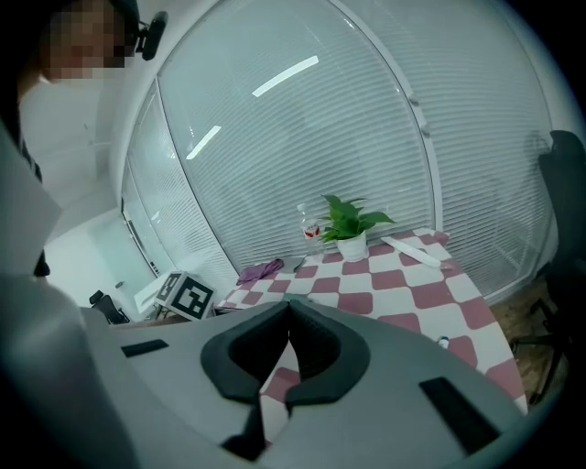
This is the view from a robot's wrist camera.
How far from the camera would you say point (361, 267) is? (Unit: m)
0.394
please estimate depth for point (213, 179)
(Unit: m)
0.657
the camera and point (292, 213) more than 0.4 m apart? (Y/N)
Y
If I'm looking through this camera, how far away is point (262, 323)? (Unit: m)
0.070
